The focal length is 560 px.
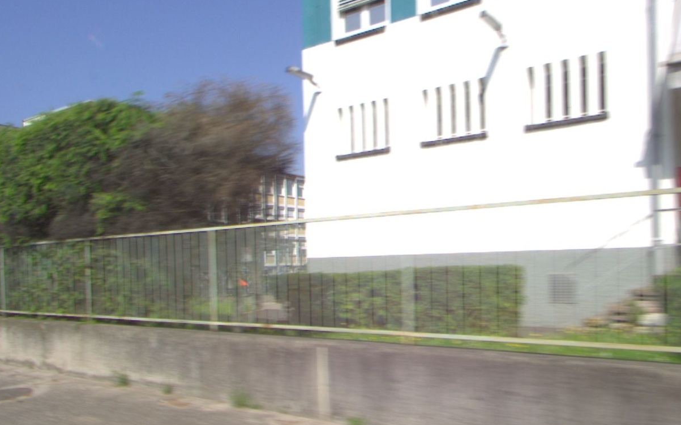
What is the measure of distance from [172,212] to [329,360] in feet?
10.7

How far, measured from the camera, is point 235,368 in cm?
564

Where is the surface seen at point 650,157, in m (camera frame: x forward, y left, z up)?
(7.69, -4.49, 0.79)

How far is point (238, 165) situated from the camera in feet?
19.8

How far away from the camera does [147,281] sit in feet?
23.3

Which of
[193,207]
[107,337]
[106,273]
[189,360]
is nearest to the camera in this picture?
[189,360]

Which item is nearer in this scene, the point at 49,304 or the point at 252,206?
the point at 252,206

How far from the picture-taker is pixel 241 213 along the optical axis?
6946 mm

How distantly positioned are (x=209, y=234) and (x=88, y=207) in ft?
5.65

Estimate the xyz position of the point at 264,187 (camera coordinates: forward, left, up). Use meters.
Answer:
(6.37, 0.82, 0.25)

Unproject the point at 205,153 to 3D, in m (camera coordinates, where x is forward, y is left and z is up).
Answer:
(6.43, 1.45, 0.60)

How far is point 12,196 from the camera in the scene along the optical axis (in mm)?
8447

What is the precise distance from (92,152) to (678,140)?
8113 mm

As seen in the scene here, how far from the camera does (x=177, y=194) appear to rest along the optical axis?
6.57 metres

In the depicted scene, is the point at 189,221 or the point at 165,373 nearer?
the point at 165,373

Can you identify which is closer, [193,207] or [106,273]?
[193,207]

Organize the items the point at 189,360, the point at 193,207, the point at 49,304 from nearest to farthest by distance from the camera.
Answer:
the point at 189,360
the point at 193,207
the point at 49,304

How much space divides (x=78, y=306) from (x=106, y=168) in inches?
77.7

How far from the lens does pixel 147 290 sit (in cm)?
722

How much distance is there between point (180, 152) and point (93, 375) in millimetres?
3065

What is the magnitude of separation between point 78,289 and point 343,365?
482 centimetres

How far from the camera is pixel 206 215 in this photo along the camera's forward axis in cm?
642

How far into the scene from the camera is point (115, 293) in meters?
7.49
